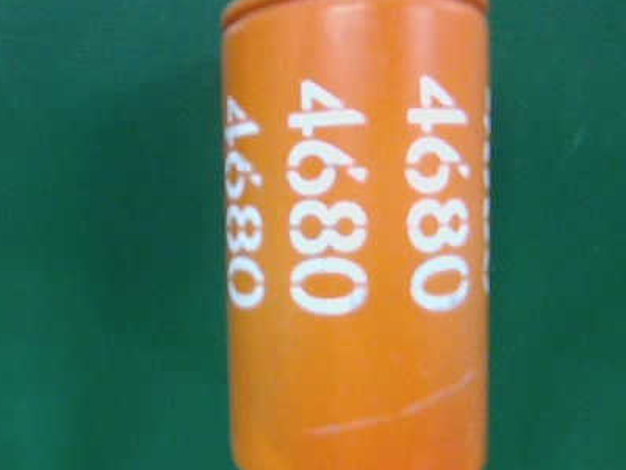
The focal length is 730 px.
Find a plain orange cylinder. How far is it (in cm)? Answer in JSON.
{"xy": [357, 137], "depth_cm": 10.9}
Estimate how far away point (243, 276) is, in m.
0.120
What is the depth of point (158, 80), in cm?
14.6
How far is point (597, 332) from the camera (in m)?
0.153
